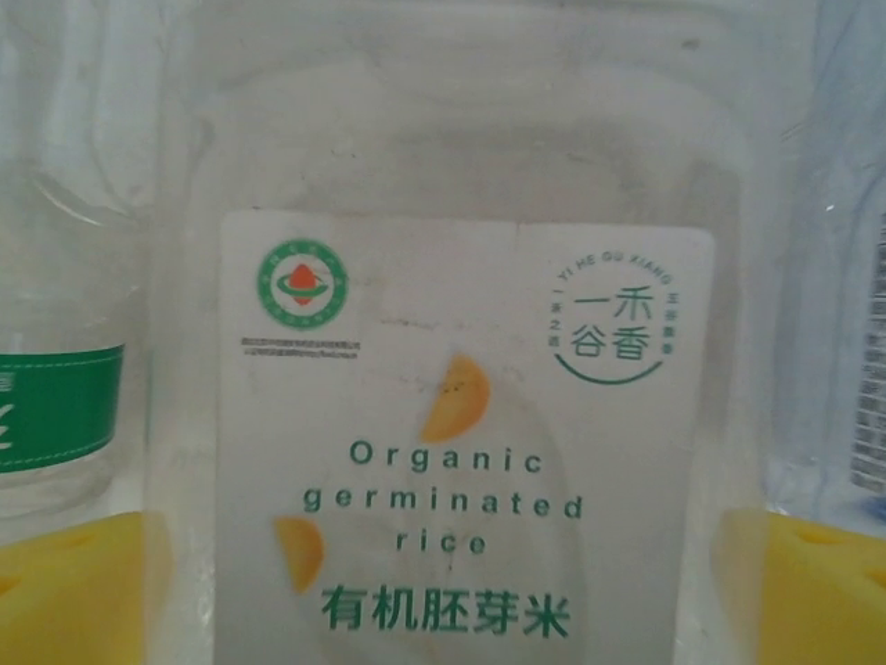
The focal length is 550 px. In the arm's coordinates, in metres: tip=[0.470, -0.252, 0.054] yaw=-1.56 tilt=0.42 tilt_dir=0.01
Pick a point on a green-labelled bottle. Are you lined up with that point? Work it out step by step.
Green-labelled bottle: pixel (56, 402)
Where the gripper would land: (439, 540)
Error right in the picture ≈ -0.063 m
Error up in the picture ≈ 0.025 m
Picture right, in the arm's axes = (cos(yaw), sin(yaw)) = (cos(-1.56), sin(-1.56)) = (0.011, -1.000)
Picture up, in the arm's axes = (-sin(yaw), cos(yaw)) = (1.000, 0.011)
Move = error right * picture right + error up * picture up = -0.063 * (0.011, -1.000) + 0.025 * (1.000, 0.011) = (0.024, 0.063) m
Target = tip + move = (0.470, -0.252) + (0.024, 0.063) = (0.494, -0.189) m
Length of the move = sqrt(0.024^2 + 0.063^2) = 0.067 m
Lined up (within 0.02 m)? 0.067 >= 0.02, so no
